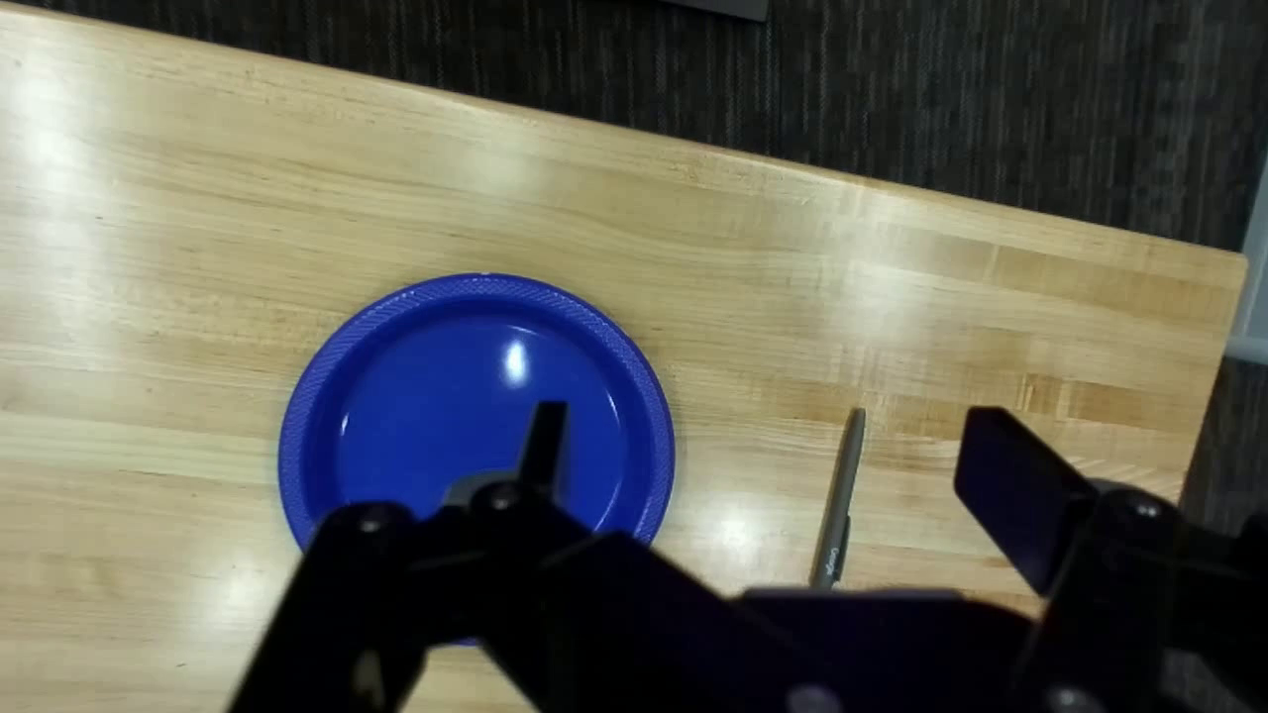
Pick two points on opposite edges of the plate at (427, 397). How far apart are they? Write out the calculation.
True size: about 21.2 cm
Edges: (284, 414), (667, 407)
Size in pixels = sqrt((667 - 284)^2 + (414 - 407)^2) = 383 px
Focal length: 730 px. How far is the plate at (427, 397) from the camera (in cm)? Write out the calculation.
Distance from the camera = focal length * true size / size in pixels = 730 * 21.2 / 383 = 40.4 cm
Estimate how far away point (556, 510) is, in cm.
11.4
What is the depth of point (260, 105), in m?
0.389
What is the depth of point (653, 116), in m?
1.409
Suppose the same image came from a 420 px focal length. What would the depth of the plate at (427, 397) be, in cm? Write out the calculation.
Distance from the camera = focal length * true size / size in pixels = 420 * 21.2 / 383 = 23.2 cm
